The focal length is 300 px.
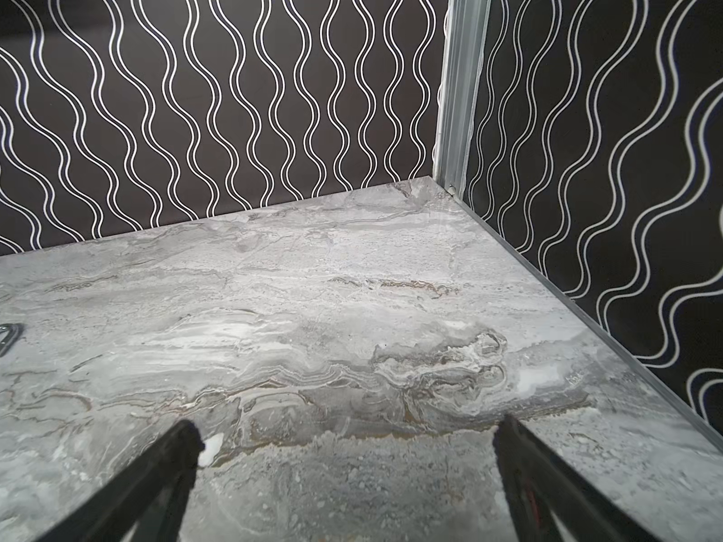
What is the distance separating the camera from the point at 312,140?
43.6 cm

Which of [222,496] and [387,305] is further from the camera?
[387,305]

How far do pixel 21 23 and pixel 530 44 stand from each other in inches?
21.15

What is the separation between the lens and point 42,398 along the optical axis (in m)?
0.221

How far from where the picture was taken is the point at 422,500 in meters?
0.170

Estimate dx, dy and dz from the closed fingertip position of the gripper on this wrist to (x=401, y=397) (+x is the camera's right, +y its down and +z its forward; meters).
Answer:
(0.032, 0.034, 0.118)

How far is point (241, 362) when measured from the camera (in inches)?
9.44

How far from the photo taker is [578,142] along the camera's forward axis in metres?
0.288

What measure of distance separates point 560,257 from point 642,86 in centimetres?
15.5

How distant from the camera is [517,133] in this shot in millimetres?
362

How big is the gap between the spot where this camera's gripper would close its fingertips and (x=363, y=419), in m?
0.117

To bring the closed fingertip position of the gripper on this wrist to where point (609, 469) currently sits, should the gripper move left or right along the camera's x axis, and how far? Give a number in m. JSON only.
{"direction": "right", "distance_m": 0.143}

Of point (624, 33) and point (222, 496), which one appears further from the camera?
point (624, 33)

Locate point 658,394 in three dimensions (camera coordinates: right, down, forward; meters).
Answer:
(0.192, 0.075, 0.209)

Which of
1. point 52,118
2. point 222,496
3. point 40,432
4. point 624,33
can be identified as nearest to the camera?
point 222,496

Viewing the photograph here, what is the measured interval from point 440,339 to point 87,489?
249 millimetres

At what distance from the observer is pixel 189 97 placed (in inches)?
14.63

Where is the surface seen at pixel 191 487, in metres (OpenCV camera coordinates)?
(-0.052, 0.061, 0.090)

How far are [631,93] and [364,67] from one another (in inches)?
11.44

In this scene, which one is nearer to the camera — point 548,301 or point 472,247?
point 548,301

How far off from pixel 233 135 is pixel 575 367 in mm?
446

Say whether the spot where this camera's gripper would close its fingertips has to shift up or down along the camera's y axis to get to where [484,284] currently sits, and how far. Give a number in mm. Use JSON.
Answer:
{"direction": "up", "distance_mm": 36}

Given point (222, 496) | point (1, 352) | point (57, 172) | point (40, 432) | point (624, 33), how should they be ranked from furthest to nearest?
1. point (57, 172)
2. point (1, 352)
3. point (624, 33)
4. point (40, 432)
5. point (222, 496)

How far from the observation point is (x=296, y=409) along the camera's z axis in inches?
8.27

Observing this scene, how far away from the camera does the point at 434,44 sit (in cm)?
40.6

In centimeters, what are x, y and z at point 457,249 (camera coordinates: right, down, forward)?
(10.3, -2.2, 33.5)

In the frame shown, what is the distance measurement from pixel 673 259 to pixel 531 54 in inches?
8.95
